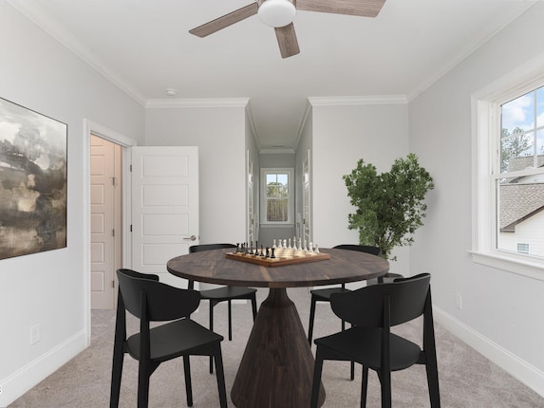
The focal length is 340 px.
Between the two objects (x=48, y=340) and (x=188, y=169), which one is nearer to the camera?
(x=48, y=340)

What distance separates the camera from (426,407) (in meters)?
2.03

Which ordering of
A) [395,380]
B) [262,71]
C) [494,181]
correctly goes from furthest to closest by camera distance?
1. [262,71]
2. [494,181]
3. [395,380]

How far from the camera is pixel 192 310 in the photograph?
4.88ft

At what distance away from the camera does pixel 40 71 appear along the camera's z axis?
250cm

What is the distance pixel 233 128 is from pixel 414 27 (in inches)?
101

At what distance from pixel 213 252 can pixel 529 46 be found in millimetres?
2677

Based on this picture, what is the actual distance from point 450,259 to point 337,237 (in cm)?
146

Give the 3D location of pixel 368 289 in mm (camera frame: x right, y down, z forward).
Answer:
(396, 352, 1369)

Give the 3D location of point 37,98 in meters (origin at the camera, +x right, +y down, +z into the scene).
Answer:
(-1.71, -0.77, 2.46)

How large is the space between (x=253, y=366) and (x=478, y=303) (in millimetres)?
2131

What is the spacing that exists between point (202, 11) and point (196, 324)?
218 centimetres

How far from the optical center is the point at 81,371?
2555 millimetres

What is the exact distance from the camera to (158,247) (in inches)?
162

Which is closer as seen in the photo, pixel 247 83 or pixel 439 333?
pixel 439 333

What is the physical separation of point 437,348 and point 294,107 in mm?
3556

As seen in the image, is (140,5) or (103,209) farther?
(103,209)

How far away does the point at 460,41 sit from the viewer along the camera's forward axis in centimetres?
293

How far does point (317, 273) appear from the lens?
64.5 inches

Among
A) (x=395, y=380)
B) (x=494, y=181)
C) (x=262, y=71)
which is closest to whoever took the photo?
(x=395, y=380)

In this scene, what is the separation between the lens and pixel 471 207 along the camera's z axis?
305 cm

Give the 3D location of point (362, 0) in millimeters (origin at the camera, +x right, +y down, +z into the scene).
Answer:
(457, -1032, 1696)

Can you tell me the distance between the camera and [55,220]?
2.63m
